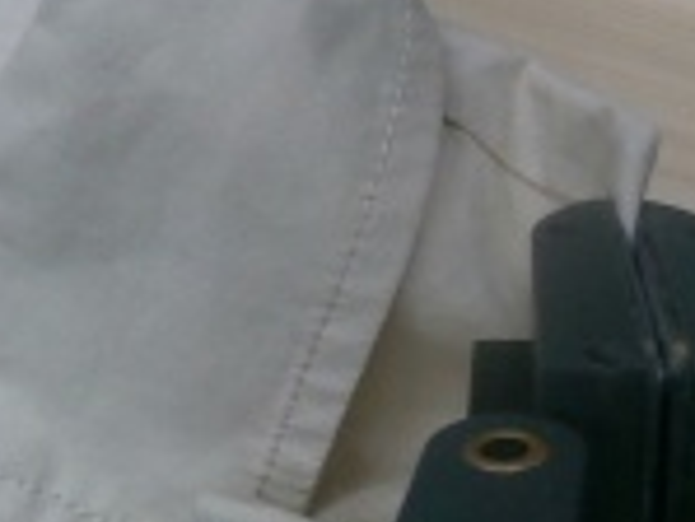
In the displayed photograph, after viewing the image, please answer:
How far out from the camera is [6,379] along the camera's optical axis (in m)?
0.130

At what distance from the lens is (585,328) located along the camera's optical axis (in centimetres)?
8.1

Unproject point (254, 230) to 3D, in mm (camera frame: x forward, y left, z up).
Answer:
(119, 10, 4)

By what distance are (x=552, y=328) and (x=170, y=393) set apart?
55mm

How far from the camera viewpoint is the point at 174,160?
117mm

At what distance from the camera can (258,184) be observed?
0.118 metres

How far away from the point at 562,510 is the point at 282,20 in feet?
0.241

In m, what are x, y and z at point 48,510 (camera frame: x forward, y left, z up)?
(0.126, 0.034, -0.029)

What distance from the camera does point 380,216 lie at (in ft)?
0.406

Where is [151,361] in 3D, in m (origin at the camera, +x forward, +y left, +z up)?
(0.121, 0.021, -0.011)

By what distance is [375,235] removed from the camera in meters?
0.123

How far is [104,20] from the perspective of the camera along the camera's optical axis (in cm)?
11.5

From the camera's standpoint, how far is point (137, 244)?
0.393 ft

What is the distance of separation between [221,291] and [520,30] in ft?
0.551

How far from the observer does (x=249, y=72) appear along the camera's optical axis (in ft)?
0.383
